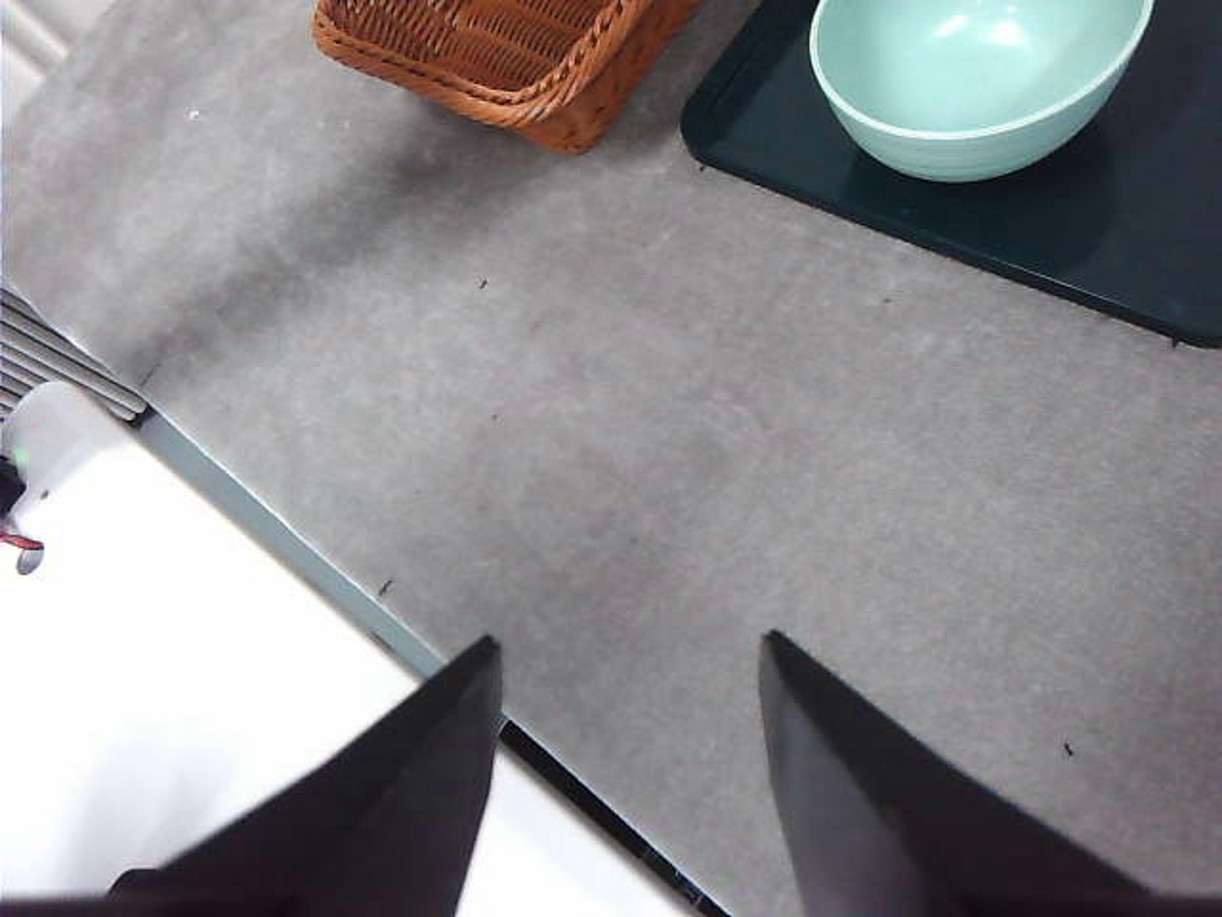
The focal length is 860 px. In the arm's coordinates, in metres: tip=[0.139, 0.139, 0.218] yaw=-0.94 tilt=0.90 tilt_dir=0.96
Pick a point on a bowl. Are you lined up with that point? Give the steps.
Bowl: at (978, 79)
Going straight down, the gripper lands at: (850, 795)
Gap right in the image: about 0.087 m
Gap up in the image: about 0.283 m
Image right, in the arm's axes = (cos(yaw), sin(yaw)) = (cos(-0.94), sin(-0.94)) = (0.590, -0.808)
Image up, in the arm's axes = (-sin(yaw), cos(yaw)) = (0.808, 0.590)
Move = gap right * image right + gap up * image up = 0.087 * (0.590, -0.808) + 0.283 * (0.808, 0.590) = (0.280, 0.097) m
Goal = tip + move = (0.139, 0.139) + (0.280, 0.097) = (0.419, 0.236) m
Length of the move = sqrt(0.280^2 + 0.097^2) = 0.296 m
Lined up (within 0.02 m)? 0.296 >= 0.02, so no
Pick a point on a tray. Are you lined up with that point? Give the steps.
Tray: at (1146, 213)
Going straight down, the gripper lands at: (850, 795)
Gap right in the image: about 0.133 m
Gap up in the image: about 0.201 m
Image right, in the arm's axes = (cos(yaw), sin(yaw)) = (cos(-0.94), sin(-0.94)) = (0.590, -0.808)
Image up, in the arm's axes = (-sin(yaw), cos(yaw)) = (0.808, 0.590)
Move = gap right * image right + gap up * image up = 0.133 * (0.590, -0.808) + 0.201 * (0.808, 0.590) = (0.241, 0.011) m
Goal = tip + move = (0.139, 0.139) + (0.241, 0.011) = (0.380, 0.150) m
Length of the move = sqrt(0.241^2 + 0.011^2) = 0.241 m
Lined up (within 0.02 m)? 0.241 >= 0.02, so no
